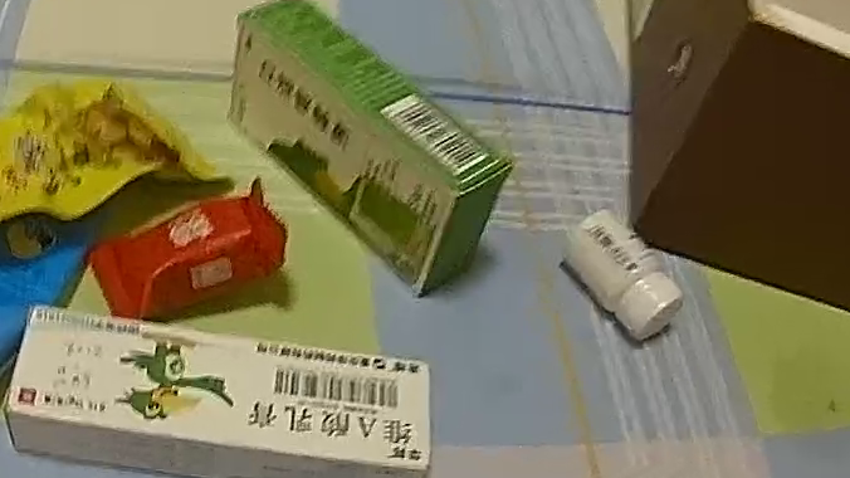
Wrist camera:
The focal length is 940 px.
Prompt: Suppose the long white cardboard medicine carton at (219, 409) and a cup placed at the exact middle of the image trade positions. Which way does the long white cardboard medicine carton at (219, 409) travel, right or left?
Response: right

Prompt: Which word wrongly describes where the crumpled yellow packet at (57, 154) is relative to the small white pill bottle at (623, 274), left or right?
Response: right

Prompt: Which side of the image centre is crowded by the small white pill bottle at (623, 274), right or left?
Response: right

